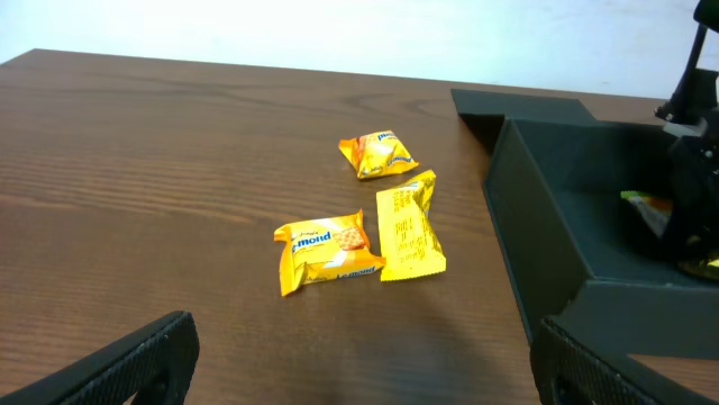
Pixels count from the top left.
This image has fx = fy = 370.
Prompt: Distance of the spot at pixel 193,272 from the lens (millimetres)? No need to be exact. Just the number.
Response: 284

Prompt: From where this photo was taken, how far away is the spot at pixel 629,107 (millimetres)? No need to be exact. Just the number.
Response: 554

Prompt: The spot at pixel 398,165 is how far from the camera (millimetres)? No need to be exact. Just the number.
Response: 378

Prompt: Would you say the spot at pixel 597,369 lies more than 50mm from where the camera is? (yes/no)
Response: Yes.

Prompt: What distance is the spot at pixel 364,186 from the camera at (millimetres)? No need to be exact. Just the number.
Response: 377

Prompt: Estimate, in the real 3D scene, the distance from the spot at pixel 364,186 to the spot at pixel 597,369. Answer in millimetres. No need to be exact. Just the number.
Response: 314

